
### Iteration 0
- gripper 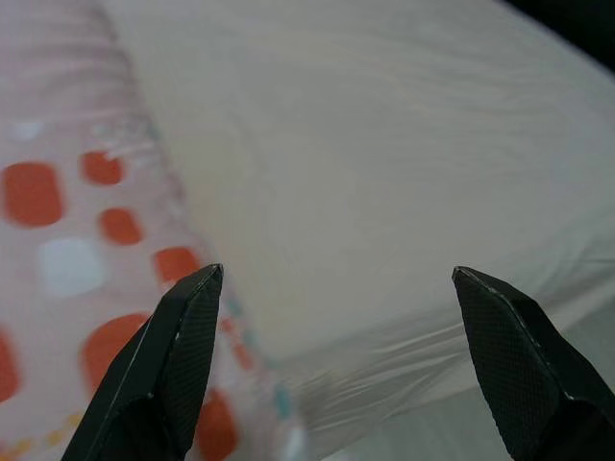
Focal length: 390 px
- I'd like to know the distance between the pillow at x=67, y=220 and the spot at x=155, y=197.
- about 45 millimeters
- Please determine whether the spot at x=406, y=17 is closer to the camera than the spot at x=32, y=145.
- no

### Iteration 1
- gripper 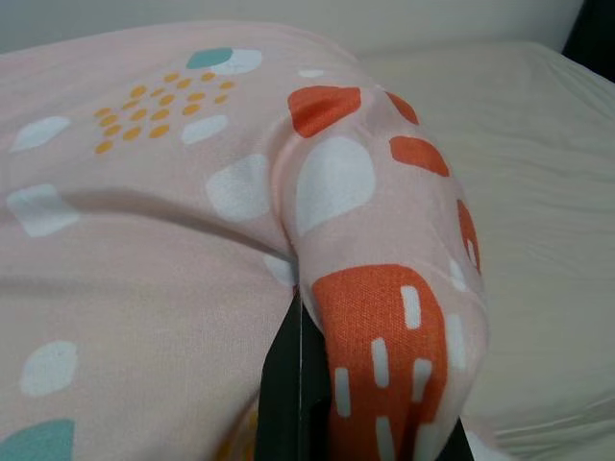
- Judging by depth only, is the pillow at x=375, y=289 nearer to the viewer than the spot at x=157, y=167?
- yes
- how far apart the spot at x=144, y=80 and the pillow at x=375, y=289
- about 147 millimeters
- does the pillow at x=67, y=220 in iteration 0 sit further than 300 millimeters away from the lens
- no
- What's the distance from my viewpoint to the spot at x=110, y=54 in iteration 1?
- about 192 millimeters
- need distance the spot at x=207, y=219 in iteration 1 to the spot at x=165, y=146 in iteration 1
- about 34 millimeters
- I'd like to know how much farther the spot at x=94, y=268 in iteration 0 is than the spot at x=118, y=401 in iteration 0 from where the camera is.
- about 95 millimeters
